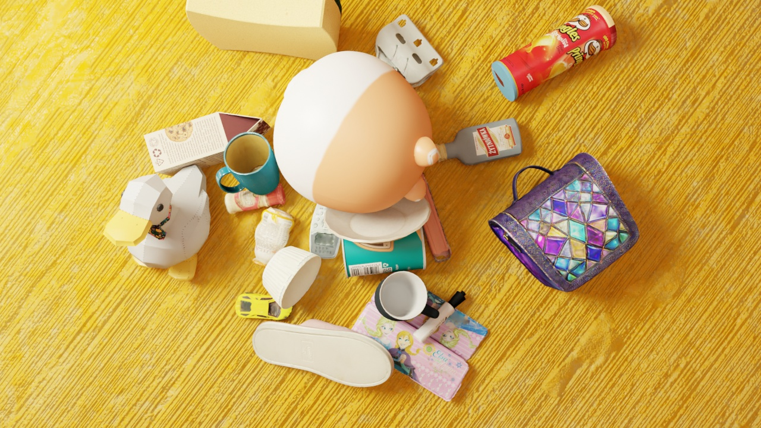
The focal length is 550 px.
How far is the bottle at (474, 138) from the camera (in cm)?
103.3
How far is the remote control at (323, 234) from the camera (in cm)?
103.8
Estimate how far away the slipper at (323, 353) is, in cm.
101.4
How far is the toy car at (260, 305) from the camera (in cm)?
103.5
